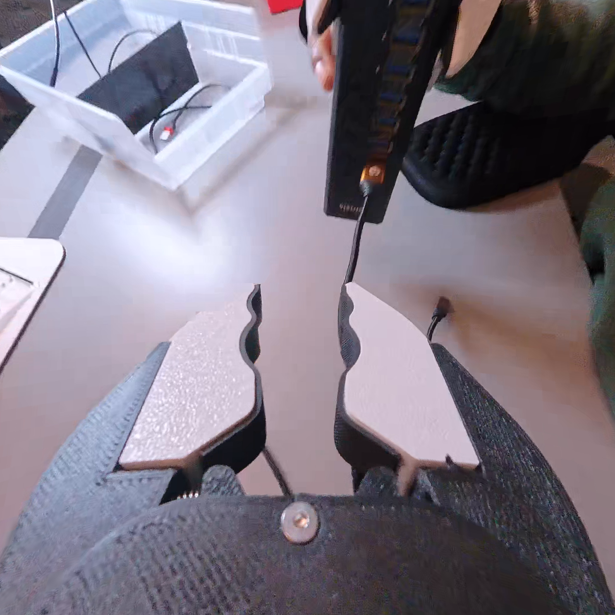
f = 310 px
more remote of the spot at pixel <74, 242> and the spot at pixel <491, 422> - the spot at pixel <74, 242>
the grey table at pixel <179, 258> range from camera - 340mm
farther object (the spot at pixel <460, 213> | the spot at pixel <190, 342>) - the spot at pixel <460, 213>
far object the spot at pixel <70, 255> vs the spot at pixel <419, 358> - the spot at pixel <70, 255>
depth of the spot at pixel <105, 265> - 348mm
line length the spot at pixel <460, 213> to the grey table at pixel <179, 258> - 299mm
